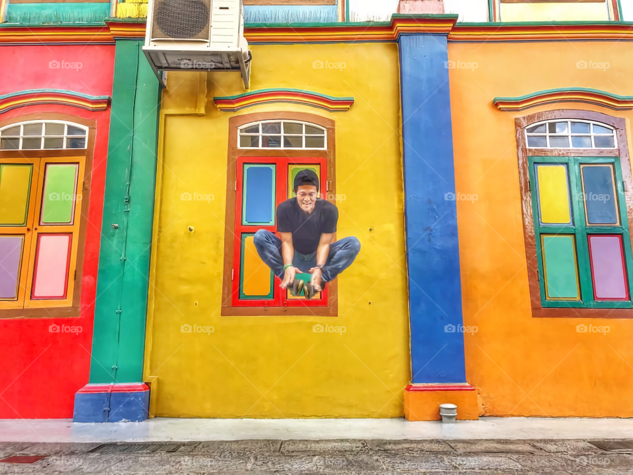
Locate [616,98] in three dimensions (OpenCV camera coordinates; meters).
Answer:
(3.88, -1.80, 5.46)

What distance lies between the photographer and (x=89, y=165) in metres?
5.38

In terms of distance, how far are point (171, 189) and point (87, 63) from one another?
6.87 ft

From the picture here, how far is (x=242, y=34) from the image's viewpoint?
5.05m

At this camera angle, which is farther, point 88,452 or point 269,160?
point 269,160

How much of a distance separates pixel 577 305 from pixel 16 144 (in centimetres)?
731

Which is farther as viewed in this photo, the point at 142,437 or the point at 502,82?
the point at 502,82

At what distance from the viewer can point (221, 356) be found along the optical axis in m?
4.98

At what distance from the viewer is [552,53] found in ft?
18.5

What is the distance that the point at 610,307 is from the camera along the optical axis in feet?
16.8

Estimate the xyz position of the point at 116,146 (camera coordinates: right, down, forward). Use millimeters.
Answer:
(-2520, -1150, 5316)

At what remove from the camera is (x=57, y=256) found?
5215 millimetres

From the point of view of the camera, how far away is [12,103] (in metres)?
5.46

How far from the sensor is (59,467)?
3.52 meters

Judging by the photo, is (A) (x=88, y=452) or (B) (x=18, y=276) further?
(B) (x=18, y=276)

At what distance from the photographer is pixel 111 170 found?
5.27 metres

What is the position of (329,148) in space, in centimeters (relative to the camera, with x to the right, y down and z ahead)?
(16, -114, 541)

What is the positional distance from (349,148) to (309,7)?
209cm

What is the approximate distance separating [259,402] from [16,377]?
287cm

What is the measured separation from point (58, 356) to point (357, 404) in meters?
3.57

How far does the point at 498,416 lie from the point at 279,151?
413 cm
